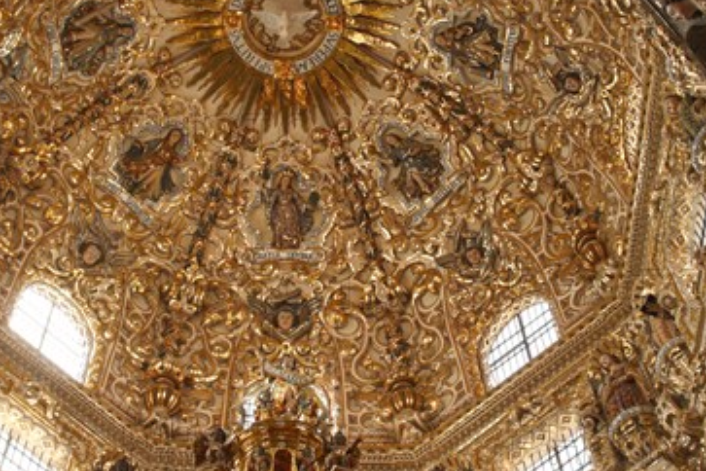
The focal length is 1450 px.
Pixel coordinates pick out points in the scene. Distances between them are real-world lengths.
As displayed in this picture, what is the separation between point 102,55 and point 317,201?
4151 mm

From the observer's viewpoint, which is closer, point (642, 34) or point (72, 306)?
point (642, 34)

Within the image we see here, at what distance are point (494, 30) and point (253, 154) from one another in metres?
4.47

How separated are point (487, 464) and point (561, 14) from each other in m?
6.31

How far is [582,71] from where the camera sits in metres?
20.3

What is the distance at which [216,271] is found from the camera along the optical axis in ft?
74.2

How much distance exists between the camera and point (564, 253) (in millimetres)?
20910

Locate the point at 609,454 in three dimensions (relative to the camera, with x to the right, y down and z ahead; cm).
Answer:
(319, 272, 1817)

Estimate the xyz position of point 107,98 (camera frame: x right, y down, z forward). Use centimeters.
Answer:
(-377, -211, 2210)

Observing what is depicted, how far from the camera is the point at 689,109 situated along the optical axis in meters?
17.2

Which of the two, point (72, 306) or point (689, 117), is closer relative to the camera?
point (689, 117)

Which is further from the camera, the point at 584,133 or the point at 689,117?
the point at 584,133

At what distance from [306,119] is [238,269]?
2.68 metres

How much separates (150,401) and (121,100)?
4.69m

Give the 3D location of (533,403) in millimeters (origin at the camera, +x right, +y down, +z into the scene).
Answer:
(2462, 2289, 19867)

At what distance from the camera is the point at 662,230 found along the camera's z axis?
18735 mm

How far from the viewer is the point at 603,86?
19.9 meters

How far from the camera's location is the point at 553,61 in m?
20.8

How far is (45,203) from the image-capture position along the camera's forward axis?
21471mm

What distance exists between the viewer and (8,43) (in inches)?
800

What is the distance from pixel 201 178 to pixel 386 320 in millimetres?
3725
